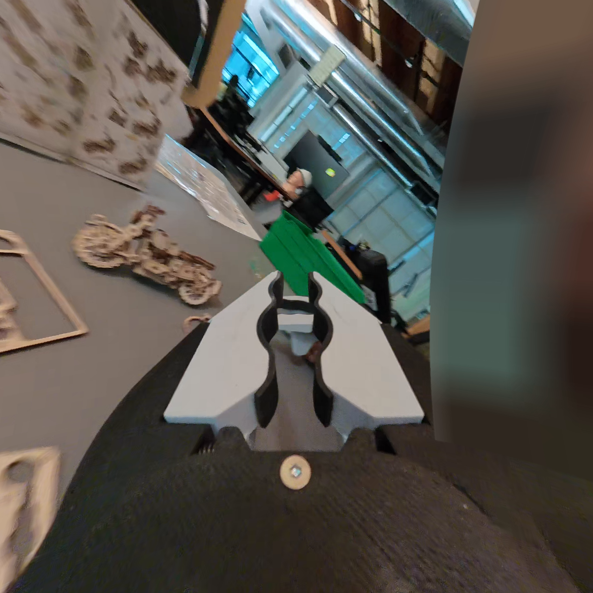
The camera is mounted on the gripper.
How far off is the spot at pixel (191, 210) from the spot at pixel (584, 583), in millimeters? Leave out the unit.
569
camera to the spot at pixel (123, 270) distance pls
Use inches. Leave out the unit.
9.3
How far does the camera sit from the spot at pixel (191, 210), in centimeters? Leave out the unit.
44.9
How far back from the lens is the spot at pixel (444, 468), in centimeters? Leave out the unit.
5.4
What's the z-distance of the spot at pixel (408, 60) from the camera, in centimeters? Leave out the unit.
349.3
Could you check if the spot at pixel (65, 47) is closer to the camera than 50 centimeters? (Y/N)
Y
